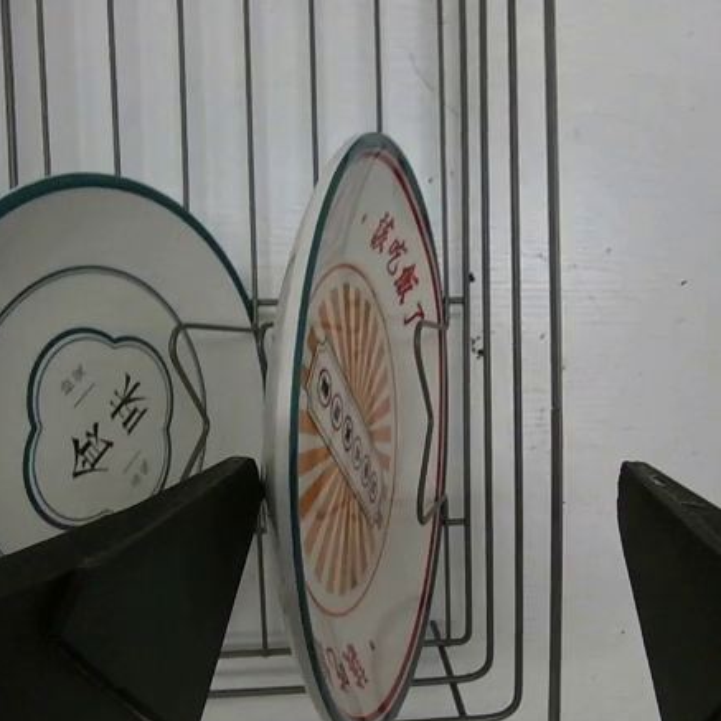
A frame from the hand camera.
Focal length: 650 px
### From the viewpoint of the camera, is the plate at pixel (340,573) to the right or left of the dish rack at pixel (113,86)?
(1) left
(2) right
2

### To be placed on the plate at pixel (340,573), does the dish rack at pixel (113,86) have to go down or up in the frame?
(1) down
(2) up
1

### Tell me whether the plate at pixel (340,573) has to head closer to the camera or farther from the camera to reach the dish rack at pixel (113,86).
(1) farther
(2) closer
1

